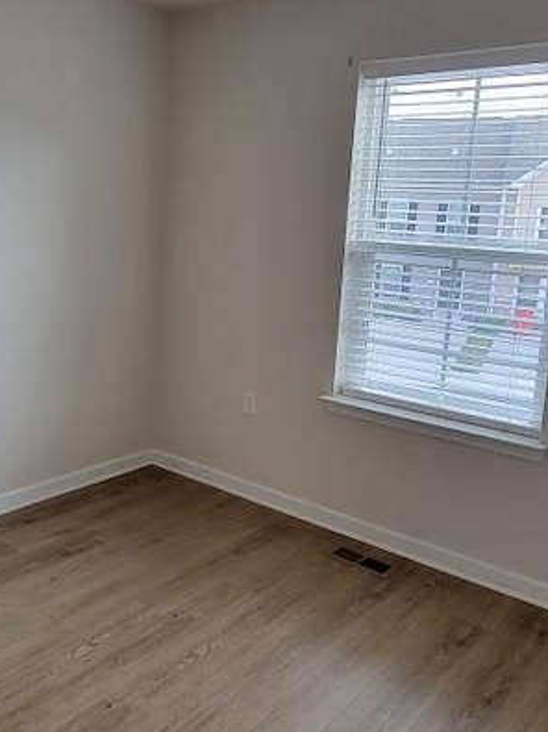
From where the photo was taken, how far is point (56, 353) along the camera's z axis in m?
3.51

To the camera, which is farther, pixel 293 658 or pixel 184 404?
pixel 184 404

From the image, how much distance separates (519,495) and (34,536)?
2.06m

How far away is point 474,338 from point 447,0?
1.37m

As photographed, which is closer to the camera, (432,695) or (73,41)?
(432,695)

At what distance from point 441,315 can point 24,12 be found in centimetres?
225

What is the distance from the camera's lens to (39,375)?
344cm

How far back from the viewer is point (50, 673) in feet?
7.49

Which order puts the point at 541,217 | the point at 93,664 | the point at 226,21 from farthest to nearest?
the point at 226,21
the point at 541,217
the point at 93,664

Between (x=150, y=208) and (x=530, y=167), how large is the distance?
1.94 metres

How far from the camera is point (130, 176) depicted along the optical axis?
146 inches

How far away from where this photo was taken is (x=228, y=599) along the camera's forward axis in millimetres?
2847

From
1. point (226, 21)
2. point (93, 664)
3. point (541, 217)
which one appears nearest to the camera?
point (93, 664)

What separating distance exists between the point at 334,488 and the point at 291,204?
4.51 ft

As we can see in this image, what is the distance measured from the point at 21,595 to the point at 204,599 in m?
0.70

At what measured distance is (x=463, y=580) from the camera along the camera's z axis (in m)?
3.18

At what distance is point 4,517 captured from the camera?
10.9 feet

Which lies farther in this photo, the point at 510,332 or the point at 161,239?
the point at 161,239

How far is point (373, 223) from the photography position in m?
3.29

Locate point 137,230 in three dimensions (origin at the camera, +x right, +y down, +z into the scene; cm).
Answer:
(-75, -74, 383)

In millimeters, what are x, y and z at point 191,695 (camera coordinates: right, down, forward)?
(-267, 1013, 2269)

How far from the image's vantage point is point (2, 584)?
9.04ft

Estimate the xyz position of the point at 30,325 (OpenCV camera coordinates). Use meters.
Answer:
(-1.18, -0.20, 3.34)
